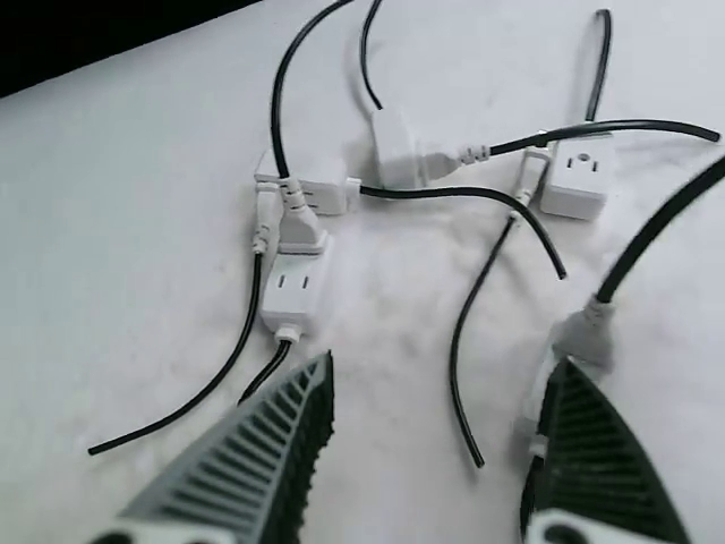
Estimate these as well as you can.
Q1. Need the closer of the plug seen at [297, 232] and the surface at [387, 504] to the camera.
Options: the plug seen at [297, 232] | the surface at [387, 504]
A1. the surface at [387, 504]

